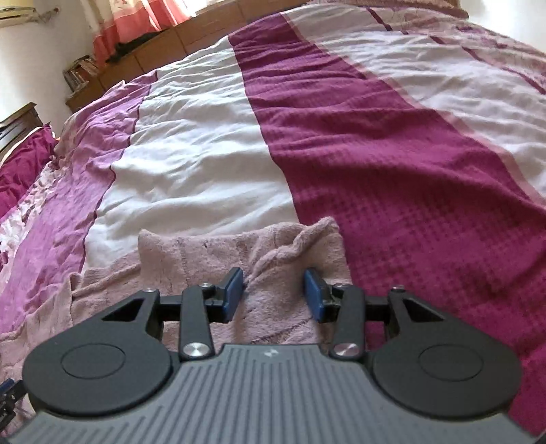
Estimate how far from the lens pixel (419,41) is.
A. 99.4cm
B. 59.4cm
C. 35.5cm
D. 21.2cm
C
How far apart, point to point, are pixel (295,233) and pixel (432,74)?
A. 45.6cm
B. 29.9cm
B
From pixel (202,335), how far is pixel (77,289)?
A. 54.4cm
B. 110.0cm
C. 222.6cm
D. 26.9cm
D
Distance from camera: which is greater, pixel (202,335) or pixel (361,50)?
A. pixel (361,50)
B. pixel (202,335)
A
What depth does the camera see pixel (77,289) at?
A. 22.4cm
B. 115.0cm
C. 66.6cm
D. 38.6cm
A
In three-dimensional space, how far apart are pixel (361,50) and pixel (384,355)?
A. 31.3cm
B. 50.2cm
B
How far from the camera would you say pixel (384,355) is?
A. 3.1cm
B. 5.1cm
B
